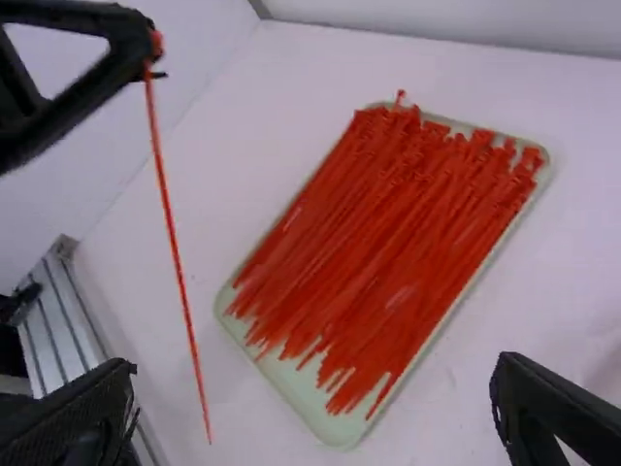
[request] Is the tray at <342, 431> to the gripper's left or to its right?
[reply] Right.
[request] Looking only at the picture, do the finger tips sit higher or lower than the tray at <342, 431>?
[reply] Higher.
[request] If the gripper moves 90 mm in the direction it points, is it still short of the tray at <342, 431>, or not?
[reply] Yep.
